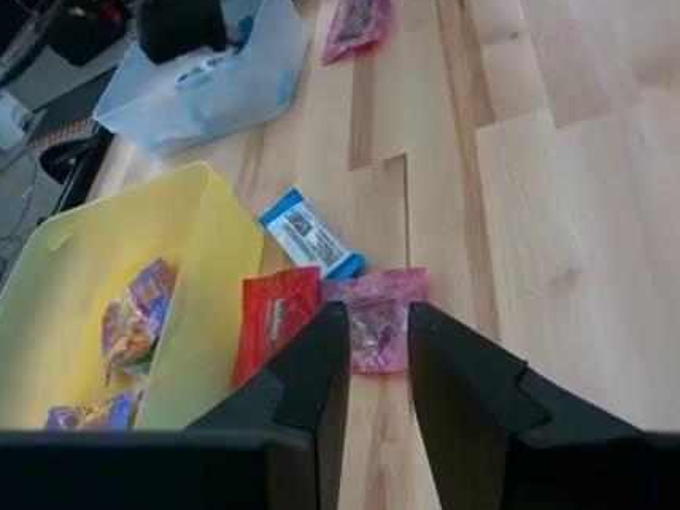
> Suppose the yellow bin at (177, 220) moved straight down the image without any sideways drift. Would it end up in the right half of the frame?
No
> To push the yellow bin at (177, 220) off the nearer of the photo's left and right edges, which side of it do I poke, left or right?
Right
